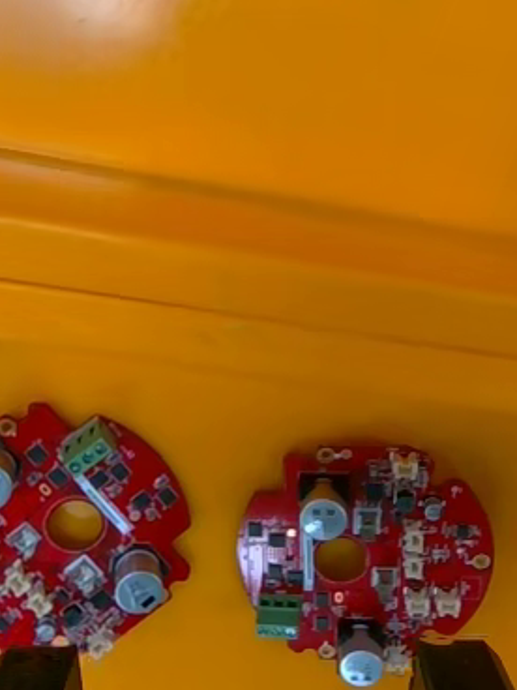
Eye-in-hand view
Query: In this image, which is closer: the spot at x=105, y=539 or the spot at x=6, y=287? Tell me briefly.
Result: It looks like the spot at x=6, y=287 is nearer.
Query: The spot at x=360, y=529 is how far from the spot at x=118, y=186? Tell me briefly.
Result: I get 0.142 meters.
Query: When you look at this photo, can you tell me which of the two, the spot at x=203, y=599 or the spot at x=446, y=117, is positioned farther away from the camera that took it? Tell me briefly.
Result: I think the spot at x=203, y=599.
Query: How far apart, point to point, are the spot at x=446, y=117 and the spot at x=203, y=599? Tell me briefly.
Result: Approximately 0.191 meters.
